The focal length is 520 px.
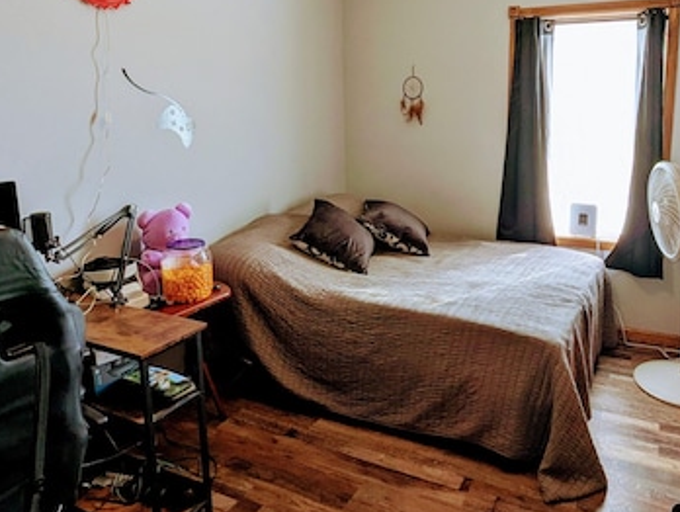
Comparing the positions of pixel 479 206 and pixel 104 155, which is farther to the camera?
pixel 479 206

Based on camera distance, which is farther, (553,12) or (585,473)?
(553,12)

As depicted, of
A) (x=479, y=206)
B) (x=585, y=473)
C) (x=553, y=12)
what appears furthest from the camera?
(x=479, y=206)

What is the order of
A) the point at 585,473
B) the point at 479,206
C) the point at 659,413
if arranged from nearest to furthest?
the point at 585,473
the point at 659,413
the point at 479,206

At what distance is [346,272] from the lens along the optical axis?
279 cm

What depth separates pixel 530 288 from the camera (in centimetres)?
244

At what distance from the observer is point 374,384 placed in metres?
2.43

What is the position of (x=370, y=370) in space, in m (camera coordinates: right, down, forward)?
(0.16, 0.50, 2.42)

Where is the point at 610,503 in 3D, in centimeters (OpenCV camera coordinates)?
(101, 90, 190)

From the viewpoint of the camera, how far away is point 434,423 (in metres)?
2.29

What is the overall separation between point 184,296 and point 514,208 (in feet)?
6.76

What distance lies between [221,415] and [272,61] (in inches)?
76.3

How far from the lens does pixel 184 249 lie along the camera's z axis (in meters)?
2.32

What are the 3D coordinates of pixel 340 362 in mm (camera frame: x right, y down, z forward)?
(32, 471, 2501)

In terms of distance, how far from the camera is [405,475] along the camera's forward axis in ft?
7.11

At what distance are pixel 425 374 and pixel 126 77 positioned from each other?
1813 mm

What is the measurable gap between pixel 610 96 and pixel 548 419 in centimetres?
201

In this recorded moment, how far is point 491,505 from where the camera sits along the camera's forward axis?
197 cm

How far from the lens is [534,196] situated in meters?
3.18

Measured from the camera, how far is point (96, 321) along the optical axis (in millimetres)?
2040

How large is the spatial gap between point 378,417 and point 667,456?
1.23 metres

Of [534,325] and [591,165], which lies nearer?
[534,325]

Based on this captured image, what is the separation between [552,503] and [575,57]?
246cm
